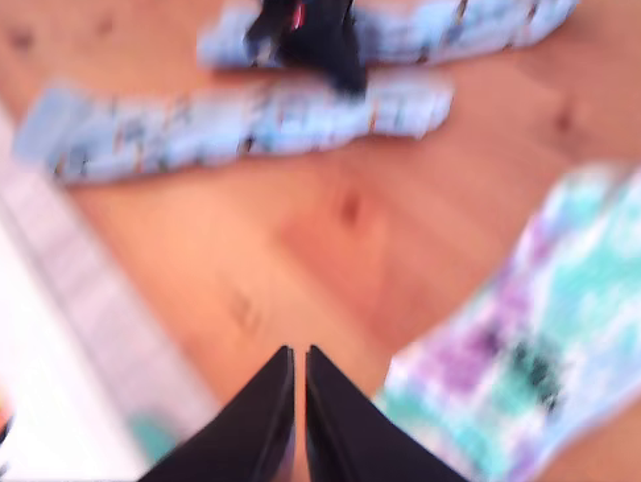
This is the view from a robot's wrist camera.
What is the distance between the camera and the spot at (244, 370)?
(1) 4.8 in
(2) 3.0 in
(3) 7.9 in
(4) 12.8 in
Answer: 4
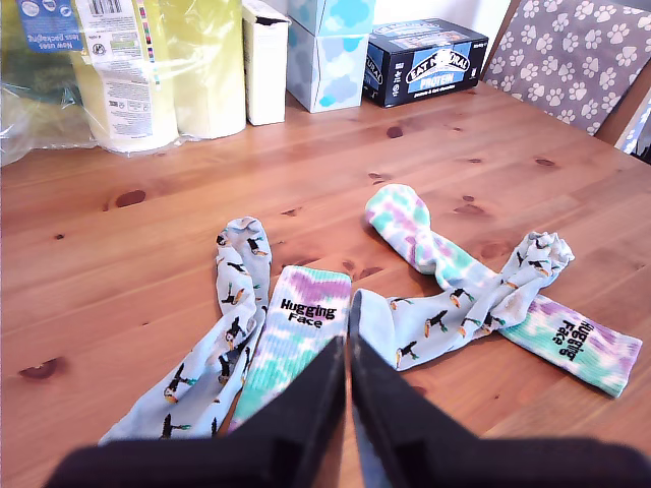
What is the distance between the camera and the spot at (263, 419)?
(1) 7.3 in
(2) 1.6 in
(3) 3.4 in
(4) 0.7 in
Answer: 3
